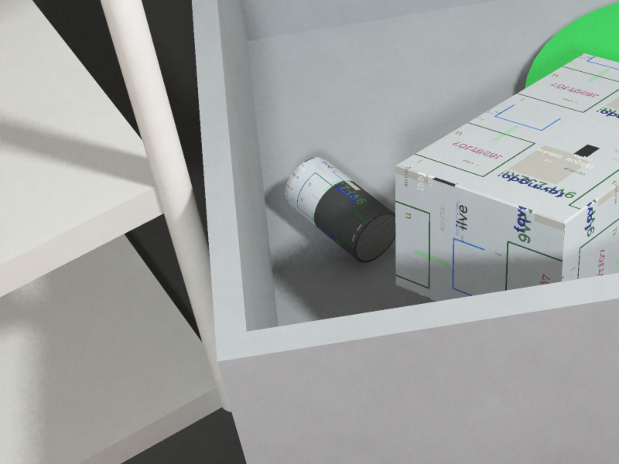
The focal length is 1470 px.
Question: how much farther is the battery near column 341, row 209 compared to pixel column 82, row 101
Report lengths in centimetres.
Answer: 11.5 cm

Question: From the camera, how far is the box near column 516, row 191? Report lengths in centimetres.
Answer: 66.1 cm

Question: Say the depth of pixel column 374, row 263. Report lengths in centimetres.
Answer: 81.7 cm

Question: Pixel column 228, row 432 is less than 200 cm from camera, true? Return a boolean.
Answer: true

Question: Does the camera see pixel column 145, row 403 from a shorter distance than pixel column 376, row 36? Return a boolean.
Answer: true

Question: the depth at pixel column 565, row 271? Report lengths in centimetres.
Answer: 65.0 cm

